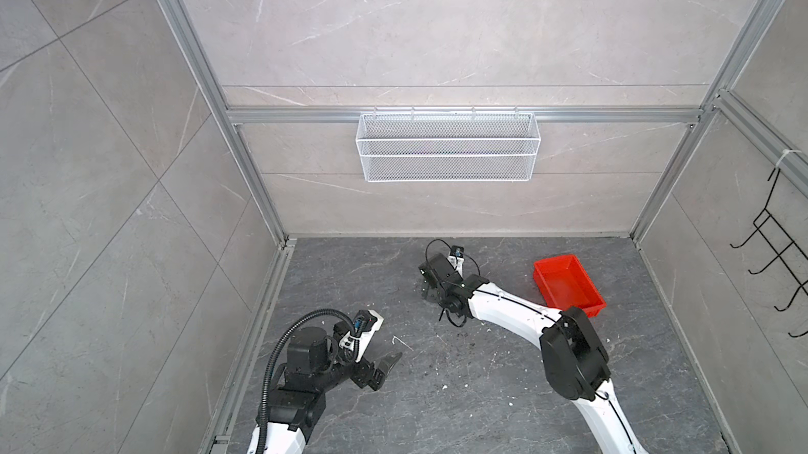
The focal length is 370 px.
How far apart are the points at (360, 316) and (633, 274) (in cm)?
88.2
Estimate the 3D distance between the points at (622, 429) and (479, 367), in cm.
37.9
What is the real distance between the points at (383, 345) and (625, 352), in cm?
63.0
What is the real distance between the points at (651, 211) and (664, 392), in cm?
56.8
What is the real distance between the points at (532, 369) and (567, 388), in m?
0.349
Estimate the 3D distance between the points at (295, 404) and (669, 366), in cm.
88.4
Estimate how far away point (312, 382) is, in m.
0.593
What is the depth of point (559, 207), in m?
1.191
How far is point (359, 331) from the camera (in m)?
0.646
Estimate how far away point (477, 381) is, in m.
0.917
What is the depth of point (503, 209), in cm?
119.6
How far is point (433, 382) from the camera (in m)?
0.915
